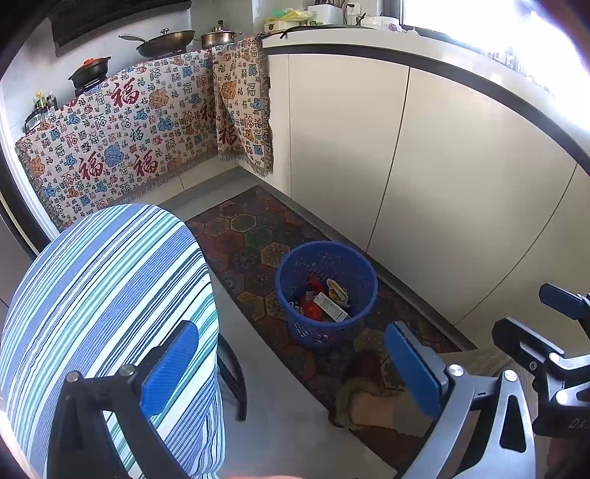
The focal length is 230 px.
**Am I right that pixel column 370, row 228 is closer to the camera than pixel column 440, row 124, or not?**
Nope

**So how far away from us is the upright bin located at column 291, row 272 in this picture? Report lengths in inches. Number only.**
25.1

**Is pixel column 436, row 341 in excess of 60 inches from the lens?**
Nope

